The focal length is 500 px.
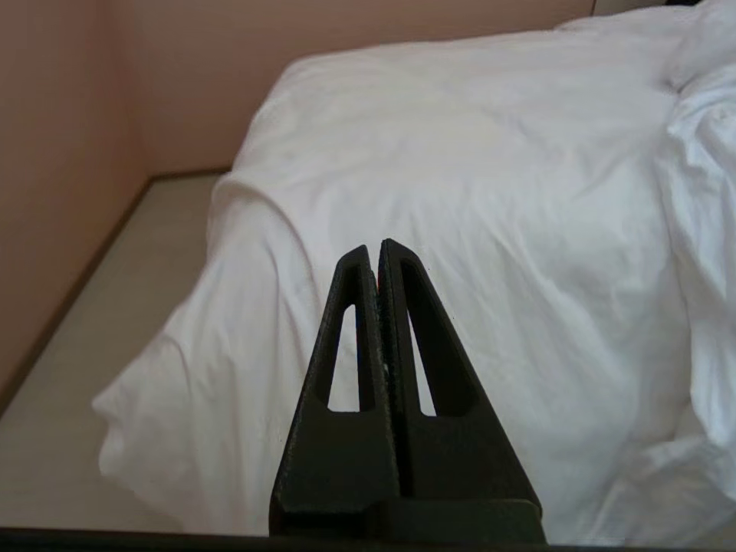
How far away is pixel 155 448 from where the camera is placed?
0.530 meters

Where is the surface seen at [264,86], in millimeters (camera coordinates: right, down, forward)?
(-522, -950, 2474)

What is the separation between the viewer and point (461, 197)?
1.744ft

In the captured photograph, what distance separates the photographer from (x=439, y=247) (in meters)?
0.501

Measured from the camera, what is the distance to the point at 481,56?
1441 millimetres

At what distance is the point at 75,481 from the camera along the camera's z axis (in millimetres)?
960

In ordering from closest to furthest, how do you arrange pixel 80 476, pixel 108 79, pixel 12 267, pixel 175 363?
pixel 175 363 → pixel 80 476 → pixel 12 267 → pixel 108 79

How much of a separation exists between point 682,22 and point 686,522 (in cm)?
158.1

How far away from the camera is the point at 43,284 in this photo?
1.403 metres

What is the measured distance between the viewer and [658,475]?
465 millimetres

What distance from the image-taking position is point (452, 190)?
1.777ft

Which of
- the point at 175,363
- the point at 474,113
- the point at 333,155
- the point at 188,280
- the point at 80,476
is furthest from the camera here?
the point at 188,280

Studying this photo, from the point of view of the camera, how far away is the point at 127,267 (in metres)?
1.738

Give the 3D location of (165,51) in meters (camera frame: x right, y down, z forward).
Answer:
(-0.961, -1.064, 2.304)

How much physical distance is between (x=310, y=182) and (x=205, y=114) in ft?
7.137

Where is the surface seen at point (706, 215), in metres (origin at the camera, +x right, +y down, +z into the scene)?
(0.313, -0.057, 0.488)

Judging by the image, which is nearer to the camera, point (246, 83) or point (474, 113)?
point (474, 113)

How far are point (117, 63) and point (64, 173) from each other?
34.34 inches

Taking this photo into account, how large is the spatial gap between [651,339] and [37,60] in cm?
182.3

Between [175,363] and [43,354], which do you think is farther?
[43,354]

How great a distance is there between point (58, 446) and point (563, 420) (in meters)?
1.060

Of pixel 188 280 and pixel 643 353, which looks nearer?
pixel 643 353

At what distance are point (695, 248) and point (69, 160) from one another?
5.966 feet
